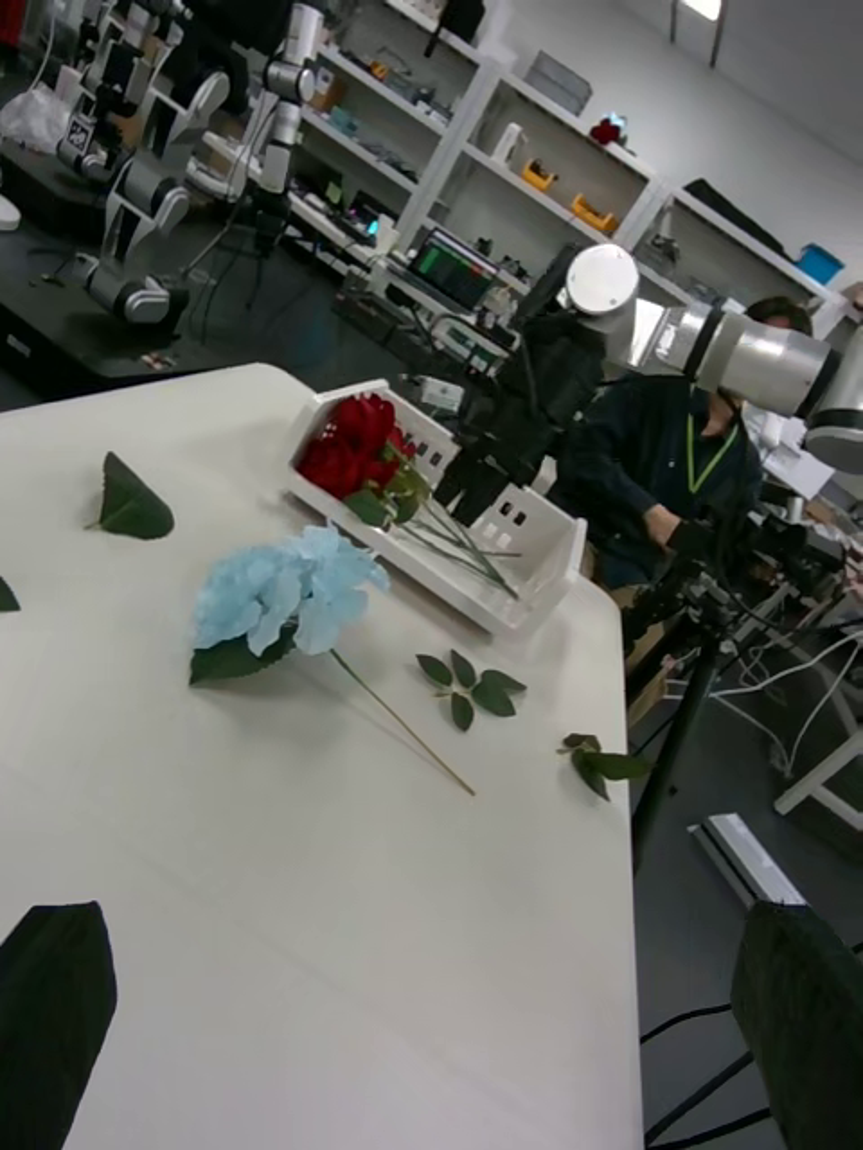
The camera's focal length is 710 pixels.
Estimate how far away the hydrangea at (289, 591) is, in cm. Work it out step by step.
True span ≈ 15.4 cm
Edge pixels: (199, 596), (387, 586)
Apparent span = √((387 − 199)² + (596 − 586)²) = 188 px
Distance = focal length × true span / apparent span = 710 × 15.4 / 188 = 58.2 cm
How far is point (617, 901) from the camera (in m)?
0.592
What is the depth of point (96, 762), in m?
0.432
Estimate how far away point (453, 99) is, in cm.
541.2
